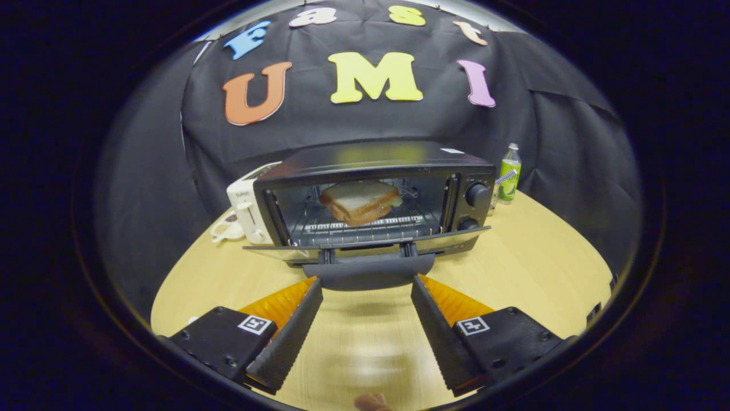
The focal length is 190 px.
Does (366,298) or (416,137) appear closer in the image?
(366,298)

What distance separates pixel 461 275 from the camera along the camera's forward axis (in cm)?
24.7

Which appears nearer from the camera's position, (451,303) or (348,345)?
(451,303)

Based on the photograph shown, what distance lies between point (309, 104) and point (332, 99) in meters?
0.090

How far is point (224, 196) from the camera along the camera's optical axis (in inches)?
26.32

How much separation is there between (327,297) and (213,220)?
86.8 centimetres

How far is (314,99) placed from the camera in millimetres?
565

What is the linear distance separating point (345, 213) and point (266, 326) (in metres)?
0.215

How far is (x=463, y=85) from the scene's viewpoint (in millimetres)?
567

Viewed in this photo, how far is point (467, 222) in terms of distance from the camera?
256 millimetres

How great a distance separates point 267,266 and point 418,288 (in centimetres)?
27.5

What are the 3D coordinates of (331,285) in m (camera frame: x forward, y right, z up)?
(0.148, -0.033, -0.071)

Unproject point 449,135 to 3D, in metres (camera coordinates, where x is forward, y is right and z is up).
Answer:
(0.675, 0.335, 0.377)

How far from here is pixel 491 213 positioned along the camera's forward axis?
1.331ft

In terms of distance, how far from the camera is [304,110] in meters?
0.576

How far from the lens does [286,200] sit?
258 mm

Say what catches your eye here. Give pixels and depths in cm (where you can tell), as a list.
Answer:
- dark curved door handle (369, 273): 14.4 cm
- light wood round table (530, 262)
- wire rack (365, 226)

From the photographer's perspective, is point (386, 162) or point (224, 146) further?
point (224, 146)
